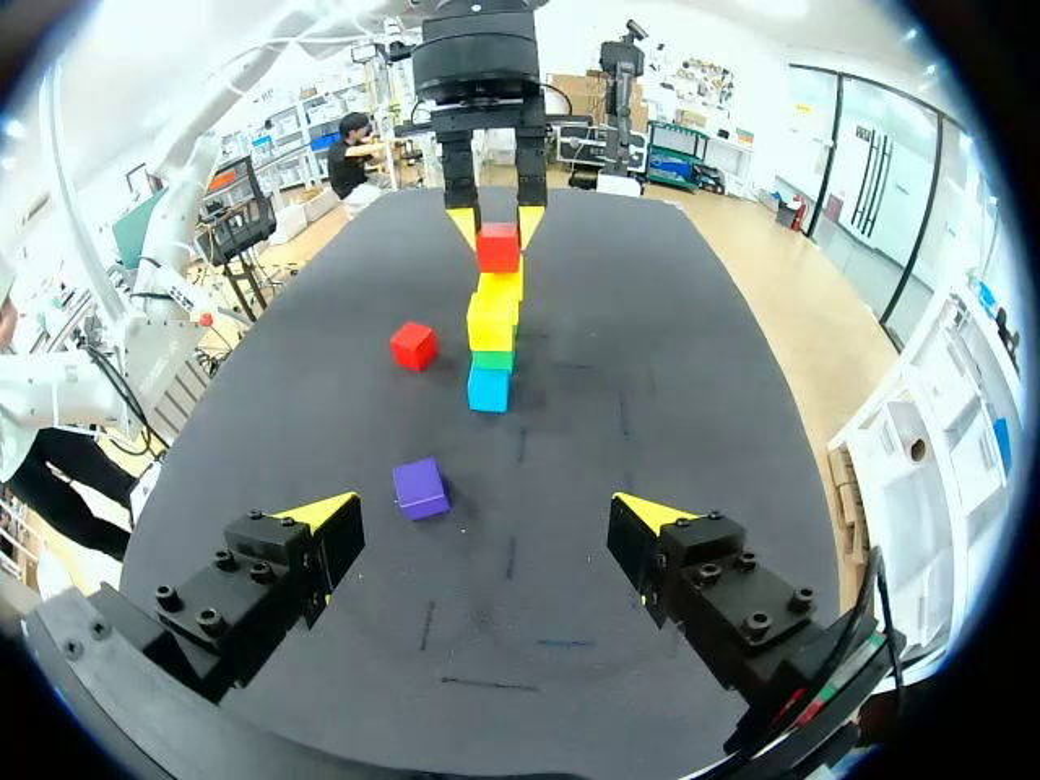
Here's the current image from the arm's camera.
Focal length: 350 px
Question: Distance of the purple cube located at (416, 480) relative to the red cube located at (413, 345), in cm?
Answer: ~13.1 cm

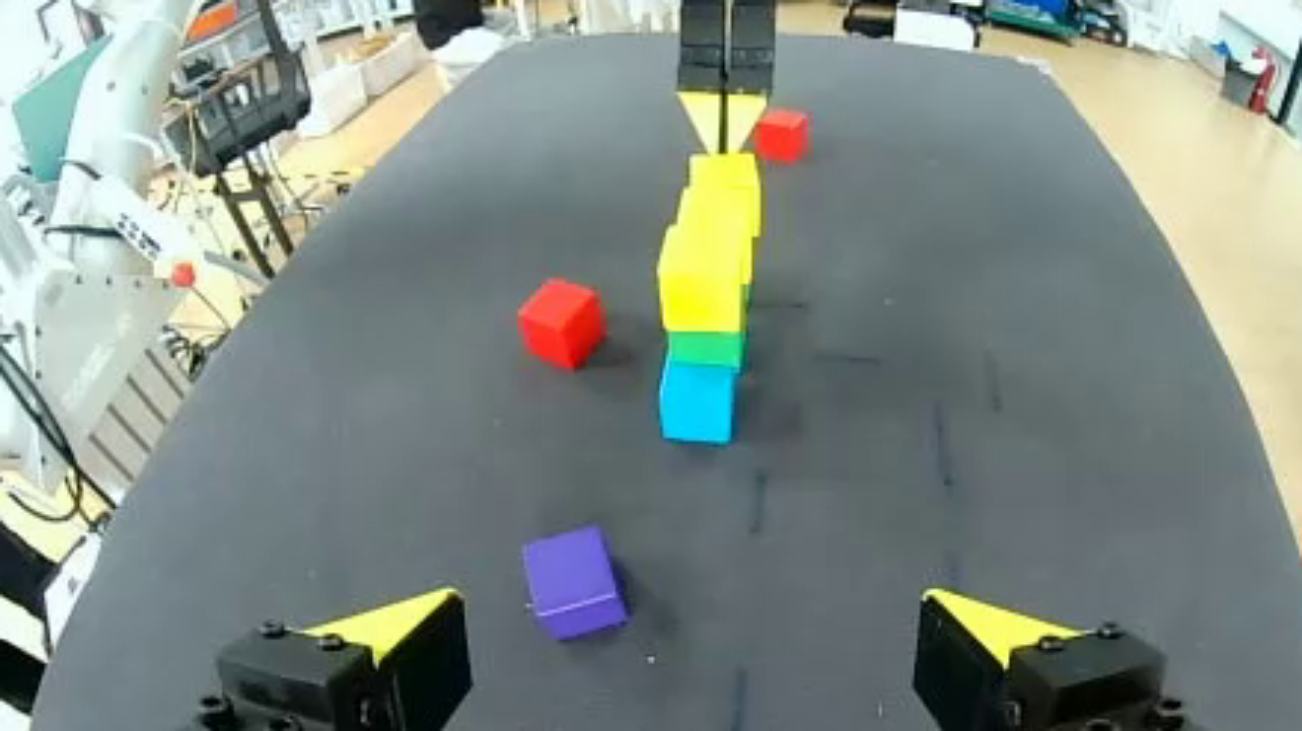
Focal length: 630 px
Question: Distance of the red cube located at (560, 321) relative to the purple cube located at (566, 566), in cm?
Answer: ~13.1 cm

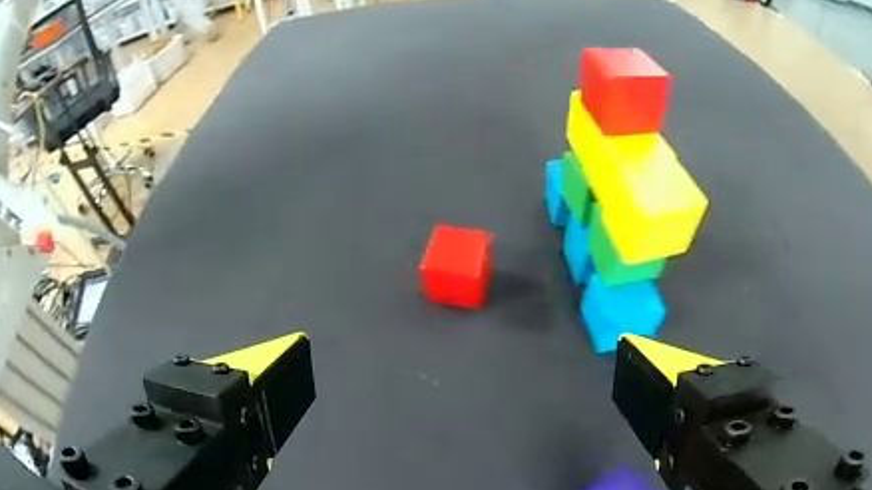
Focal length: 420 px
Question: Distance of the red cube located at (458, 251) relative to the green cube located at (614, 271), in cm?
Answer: ~7.6 cm

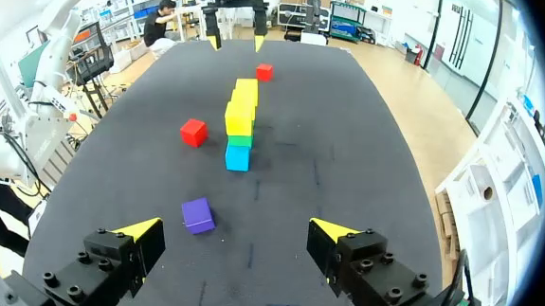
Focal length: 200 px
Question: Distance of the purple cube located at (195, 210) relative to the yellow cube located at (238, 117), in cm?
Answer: ~11.6 cm

